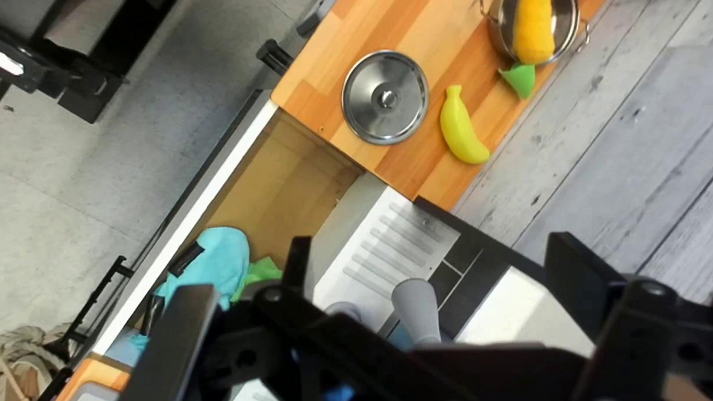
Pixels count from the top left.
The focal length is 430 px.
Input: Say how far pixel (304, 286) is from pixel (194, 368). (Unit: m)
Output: They're about 0.042 m apart.
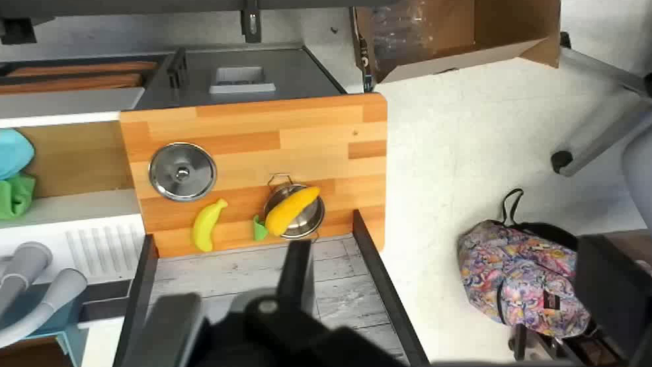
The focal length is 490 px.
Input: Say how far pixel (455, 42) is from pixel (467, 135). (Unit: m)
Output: They're about 0.271 m apart.
